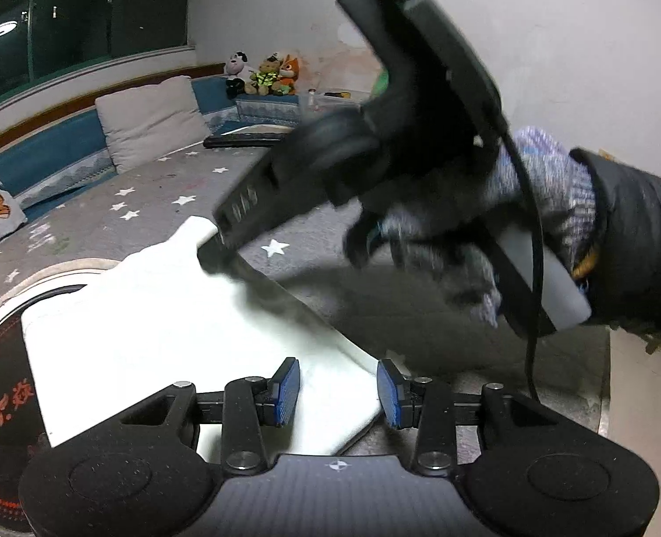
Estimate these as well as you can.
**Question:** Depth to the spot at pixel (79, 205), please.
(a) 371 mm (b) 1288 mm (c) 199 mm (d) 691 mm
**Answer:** a

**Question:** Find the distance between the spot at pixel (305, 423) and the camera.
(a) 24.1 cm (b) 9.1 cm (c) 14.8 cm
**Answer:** c

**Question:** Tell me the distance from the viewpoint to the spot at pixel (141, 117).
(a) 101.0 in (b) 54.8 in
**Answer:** b

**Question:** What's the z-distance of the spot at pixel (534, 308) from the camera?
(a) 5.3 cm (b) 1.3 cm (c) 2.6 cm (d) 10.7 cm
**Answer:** d

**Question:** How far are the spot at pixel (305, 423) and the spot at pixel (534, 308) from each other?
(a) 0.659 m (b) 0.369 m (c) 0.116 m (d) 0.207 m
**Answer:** c

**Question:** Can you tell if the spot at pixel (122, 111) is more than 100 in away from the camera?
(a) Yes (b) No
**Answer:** b

